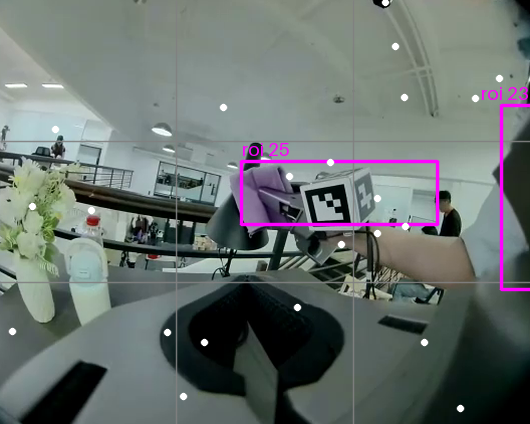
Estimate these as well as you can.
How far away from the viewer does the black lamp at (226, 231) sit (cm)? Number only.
29

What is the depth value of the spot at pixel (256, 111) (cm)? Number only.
351

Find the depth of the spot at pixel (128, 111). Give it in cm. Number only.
273

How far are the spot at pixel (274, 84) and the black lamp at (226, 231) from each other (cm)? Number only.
357

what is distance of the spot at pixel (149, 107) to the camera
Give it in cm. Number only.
280

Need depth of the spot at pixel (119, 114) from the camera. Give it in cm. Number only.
260

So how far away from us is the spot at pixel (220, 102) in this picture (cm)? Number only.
314

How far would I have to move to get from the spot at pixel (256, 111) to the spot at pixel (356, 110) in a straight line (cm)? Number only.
246

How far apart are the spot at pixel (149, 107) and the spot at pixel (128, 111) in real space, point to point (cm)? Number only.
76

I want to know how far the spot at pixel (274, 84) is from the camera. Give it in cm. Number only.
259

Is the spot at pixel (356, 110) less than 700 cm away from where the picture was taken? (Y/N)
Y

